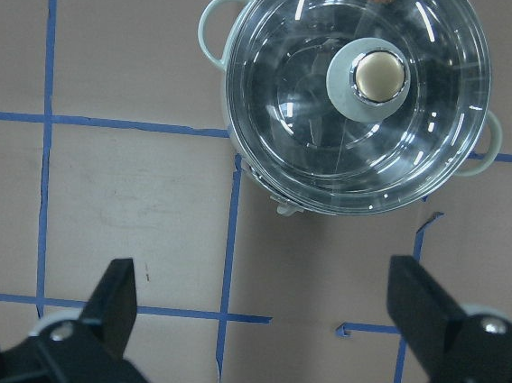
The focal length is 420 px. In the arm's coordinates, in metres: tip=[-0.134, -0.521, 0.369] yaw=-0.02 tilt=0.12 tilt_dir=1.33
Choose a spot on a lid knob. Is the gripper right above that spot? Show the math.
Lid knob: at (380, 73)
Where the gripper would land: (239, 170)
Gap right in the image ≈ 0.104 m
Gap up in the image ≈ 0.093 m
Image right, in the arm's axes = (cos(yaw), sin(yaw)) = (cos(-0.02), sin(-0.02)) = (1.000, -0.020)
Image up, in the arm's axes = (-sin(yaw), cos(yaw)) = (0.020, 1.000)
Move = gap right × image right + gap up × image up = 0.104 × (1.000, -0.020) + 0.093 × (0.020, 1.000) = (0.106, 0.091) m
New position = tip + move = (-0.134, -0.521) + (0.106, 0.091) = (-0.028, -0.430) m
Length of the move = √(0.106² + 0.091²) = 0.140 m
Lined up (within 0.02 m)? 0.140 ≥ 0.02, so no
